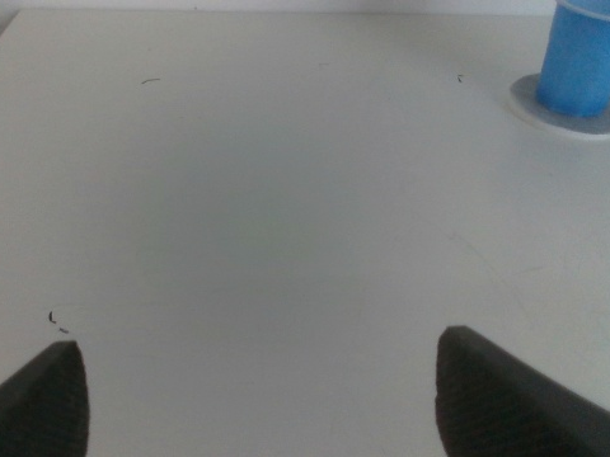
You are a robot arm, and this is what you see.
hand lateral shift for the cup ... right by 8.8 inches
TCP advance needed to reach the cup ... 11.4 inches
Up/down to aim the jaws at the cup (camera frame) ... up
